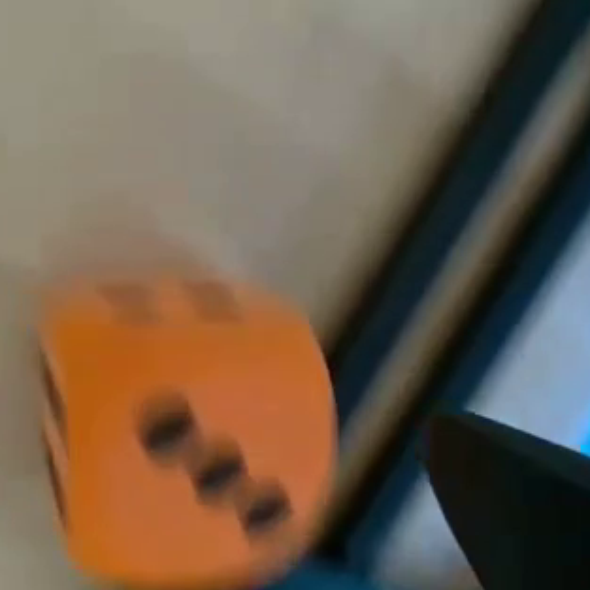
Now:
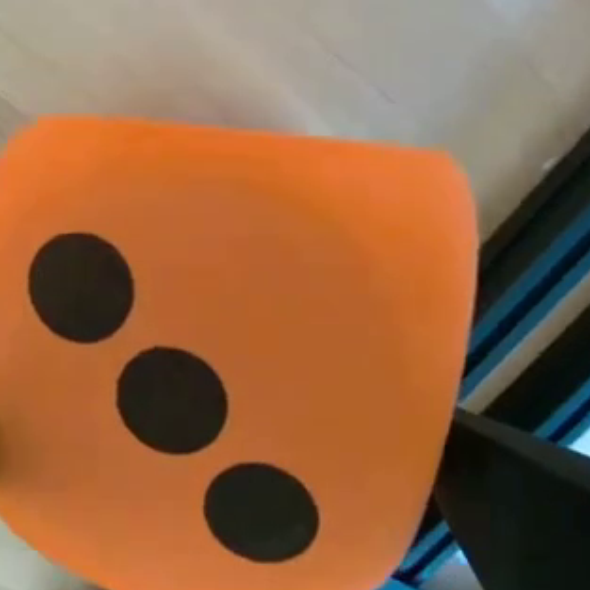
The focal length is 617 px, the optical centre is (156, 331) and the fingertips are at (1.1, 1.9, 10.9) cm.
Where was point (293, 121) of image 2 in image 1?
[196, 250]
